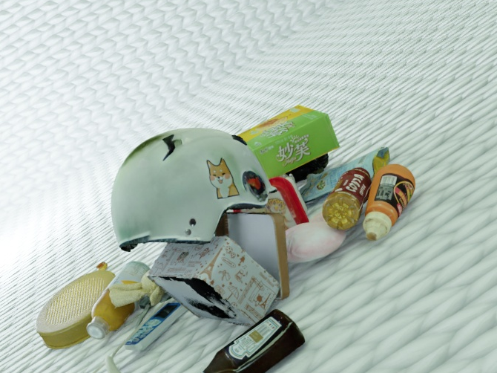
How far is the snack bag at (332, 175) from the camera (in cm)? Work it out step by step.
Endpoints: (300, 193), (389, 154)
True span ≈ 18.0 cm
Span in pixels = √((389 − 300)² + (193 − 154)²) = 97 px
Focal length ≈ 680 px
Distance from the camera = focal length × true span / span in pixels = 680 × 18.0 / 97 = 126.2 cm
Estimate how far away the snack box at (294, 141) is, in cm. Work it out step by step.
Endpoints: (255, 156), (329, 119)
True span ≈ 16.0 cm
Span in pixels = √((329 − 255)² + (156 − 119)²) = 83 px
Distance from the camera = focal length × true span / span in pixels = 680 × 16.0 / 83 = 131.1 cm
